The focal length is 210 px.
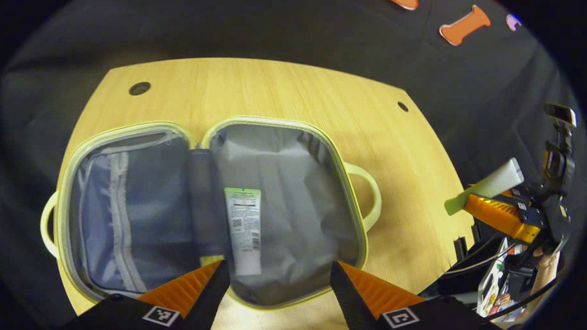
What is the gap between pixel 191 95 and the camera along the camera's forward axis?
0.415 meters

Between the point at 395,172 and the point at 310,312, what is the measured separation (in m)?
0.424

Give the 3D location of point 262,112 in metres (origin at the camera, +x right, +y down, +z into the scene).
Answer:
(-0.069, -0.137, 0.454)

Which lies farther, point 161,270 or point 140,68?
point 140,68

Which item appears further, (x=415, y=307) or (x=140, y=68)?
(x=140, y=68)

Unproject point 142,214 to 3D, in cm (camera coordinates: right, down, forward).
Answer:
(-21.4, 7.6, 22.6)

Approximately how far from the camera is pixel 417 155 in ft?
1.910

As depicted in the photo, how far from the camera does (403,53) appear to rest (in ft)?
1.777

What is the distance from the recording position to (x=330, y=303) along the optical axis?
275 millimetres

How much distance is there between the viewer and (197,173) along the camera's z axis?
0.255 meters

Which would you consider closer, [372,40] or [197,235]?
[197,235]

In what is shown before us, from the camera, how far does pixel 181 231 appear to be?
0.234 meters

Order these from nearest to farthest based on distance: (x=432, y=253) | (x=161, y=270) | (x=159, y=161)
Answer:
1. (x=161, y=270)
2. (x=159, y=161)
3. (x=432, y=253)

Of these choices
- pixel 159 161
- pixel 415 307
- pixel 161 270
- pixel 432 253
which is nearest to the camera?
pixel 415 307

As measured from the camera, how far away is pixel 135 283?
0.168 m

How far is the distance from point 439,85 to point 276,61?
0.750 meters

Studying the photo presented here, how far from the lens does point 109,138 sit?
0.775ft

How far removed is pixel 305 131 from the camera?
1.215 ft

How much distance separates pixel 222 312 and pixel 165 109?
1.492ft

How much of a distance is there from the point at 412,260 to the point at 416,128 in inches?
21.05

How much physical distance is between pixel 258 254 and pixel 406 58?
0.812 m

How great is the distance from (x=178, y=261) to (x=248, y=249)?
108 millimetres

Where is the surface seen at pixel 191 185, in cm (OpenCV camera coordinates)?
(-13.4, 2.9, 24.5)
